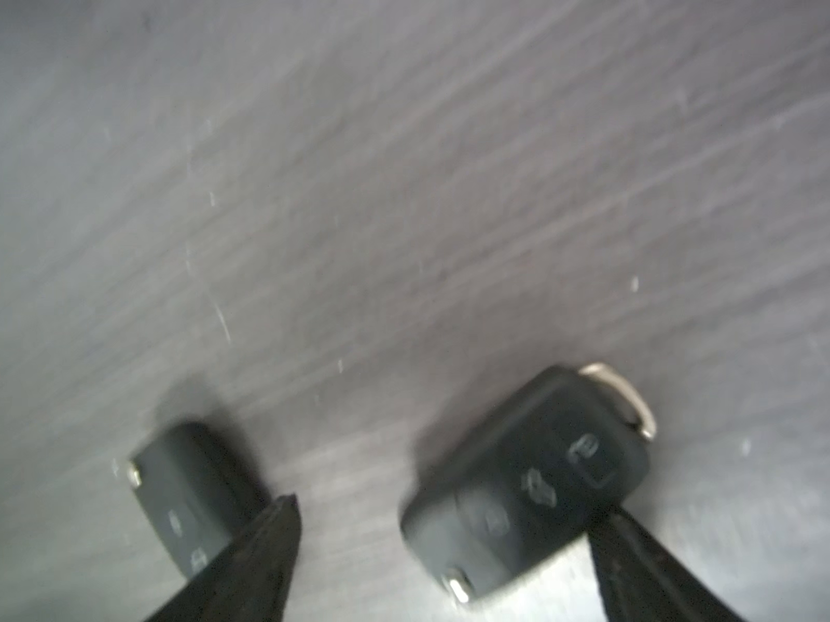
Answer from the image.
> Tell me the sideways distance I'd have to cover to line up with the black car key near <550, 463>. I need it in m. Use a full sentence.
The left-right offset of the black car key near <550, 463> with respect to the end effector is 0.023 m right.
